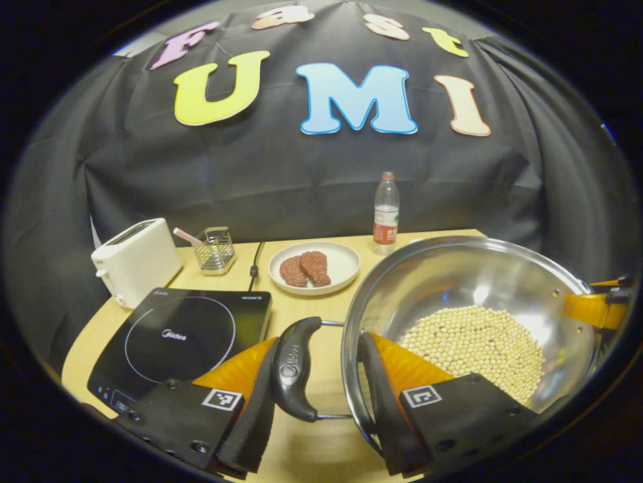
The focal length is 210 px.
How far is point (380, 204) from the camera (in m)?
0.47
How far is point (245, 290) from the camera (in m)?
0.44
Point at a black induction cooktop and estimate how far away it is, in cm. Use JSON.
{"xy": [188, 327], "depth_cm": 26.0}
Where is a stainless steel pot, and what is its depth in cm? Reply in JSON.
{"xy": [447, 270], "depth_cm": 20.5}
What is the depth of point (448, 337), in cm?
16.5
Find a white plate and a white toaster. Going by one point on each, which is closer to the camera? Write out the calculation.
White plate: pixel (343, 259), depth ≈ 51.0 cm
White toaster: pixel (138, 262), depth ≈ 36.1 cm
Comparison: 36.1 < 51.0
Answer: white toaster
